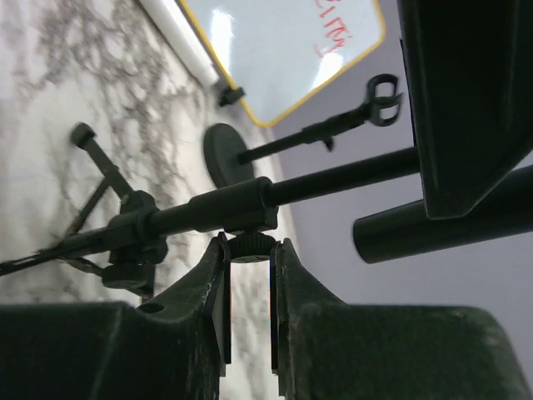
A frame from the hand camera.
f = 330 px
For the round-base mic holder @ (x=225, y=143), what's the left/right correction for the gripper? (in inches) 2.0 inches left or so.
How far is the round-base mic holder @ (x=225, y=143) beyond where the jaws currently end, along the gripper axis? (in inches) Something like 10.0 inches.
